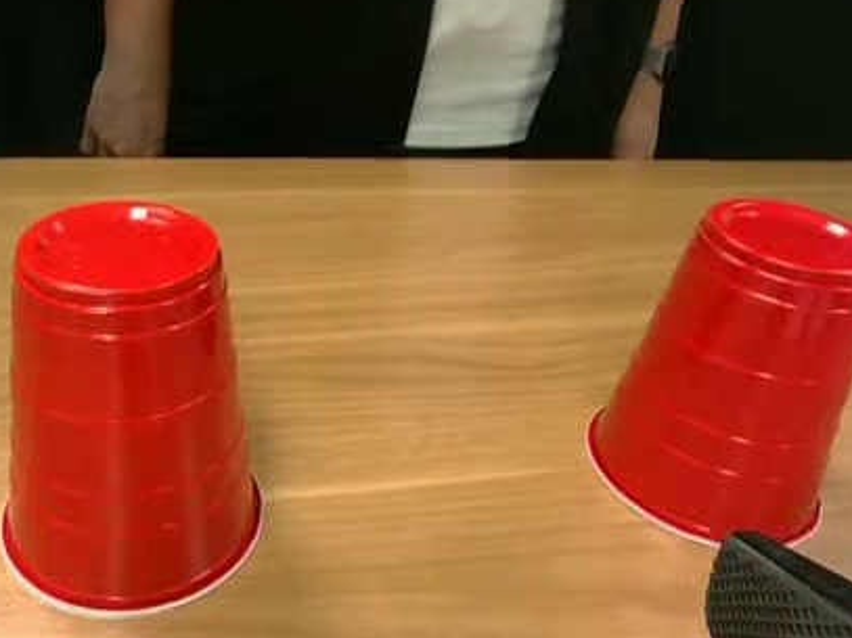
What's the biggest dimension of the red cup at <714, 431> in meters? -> Around 0.134 metres.
